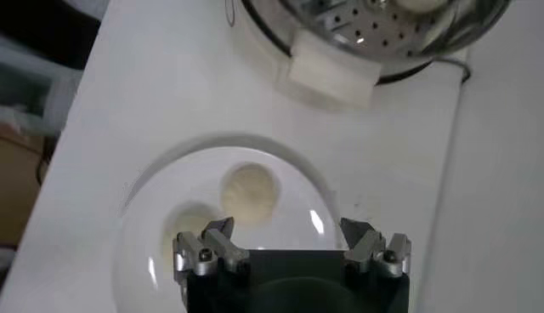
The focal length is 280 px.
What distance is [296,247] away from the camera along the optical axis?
16.22 inches

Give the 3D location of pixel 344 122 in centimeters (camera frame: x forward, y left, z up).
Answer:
(44.0, -11.0, 5.5)

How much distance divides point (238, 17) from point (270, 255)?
14.85 inches

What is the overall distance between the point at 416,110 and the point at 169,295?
0.47 metres

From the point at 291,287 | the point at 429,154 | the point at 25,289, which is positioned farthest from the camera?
the point at 429,154

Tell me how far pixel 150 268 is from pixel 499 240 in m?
0.56

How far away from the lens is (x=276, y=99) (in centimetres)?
42.3

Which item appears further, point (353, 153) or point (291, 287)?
point (353, 153)

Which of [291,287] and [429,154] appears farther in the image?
[429,154]

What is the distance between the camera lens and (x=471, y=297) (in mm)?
457

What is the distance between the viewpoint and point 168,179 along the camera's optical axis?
1.222 ft

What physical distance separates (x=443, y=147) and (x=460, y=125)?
52mm

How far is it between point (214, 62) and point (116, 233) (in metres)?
0.27

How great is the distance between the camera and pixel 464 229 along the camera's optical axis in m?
0.46

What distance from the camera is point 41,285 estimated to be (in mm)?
352

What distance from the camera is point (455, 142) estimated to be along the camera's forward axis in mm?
472

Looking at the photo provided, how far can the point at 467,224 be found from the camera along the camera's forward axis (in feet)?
1.52

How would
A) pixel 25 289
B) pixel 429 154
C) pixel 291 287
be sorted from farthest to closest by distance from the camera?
1. pixel 429 154
2. pixel 25 289
3. pixel 291 287

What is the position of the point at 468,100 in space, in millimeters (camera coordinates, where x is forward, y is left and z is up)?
(482, -338, 99)

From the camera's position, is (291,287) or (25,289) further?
(25,289)

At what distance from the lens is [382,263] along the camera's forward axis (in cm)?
14.9

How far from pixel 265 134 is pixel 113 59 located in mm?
238

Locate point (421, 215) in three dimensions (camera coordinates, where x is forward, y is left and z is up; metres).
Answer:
(0.453, -0.239, -0.095)
